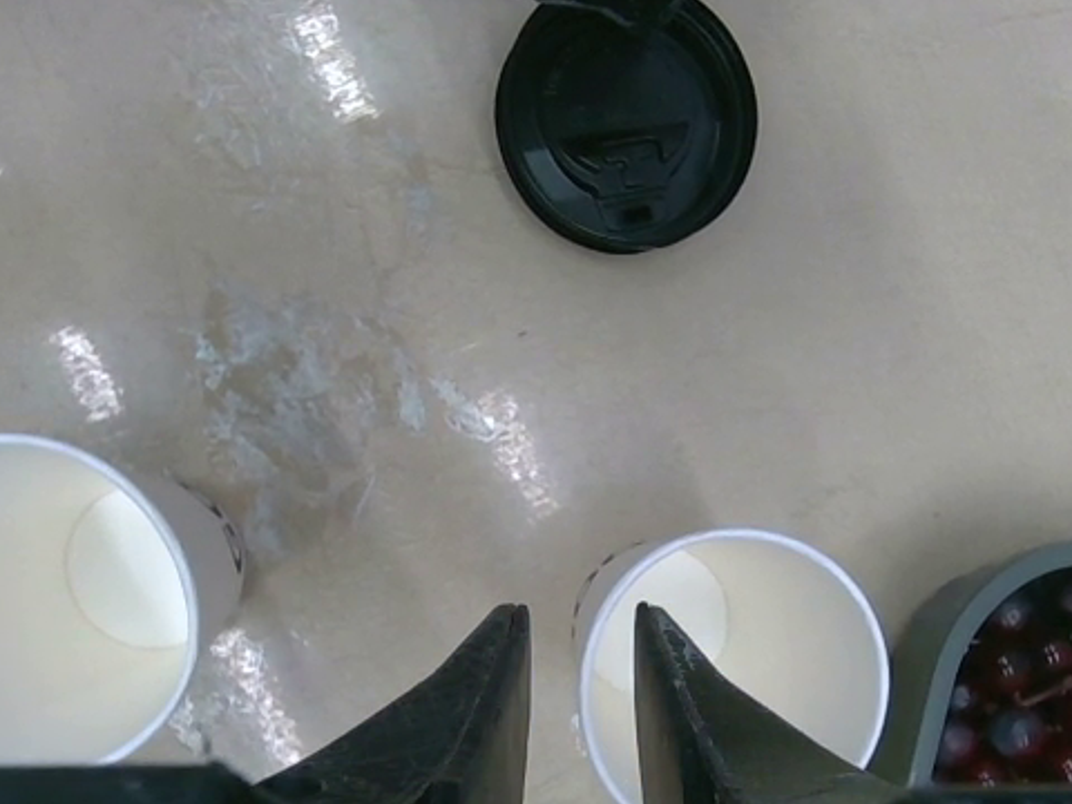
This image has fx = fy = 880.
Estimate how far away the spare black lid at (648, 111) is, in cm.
31.7
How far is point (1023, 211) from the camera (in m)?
0.36
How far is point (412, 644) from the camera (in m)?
0.34
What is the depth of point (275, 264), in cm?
32.0
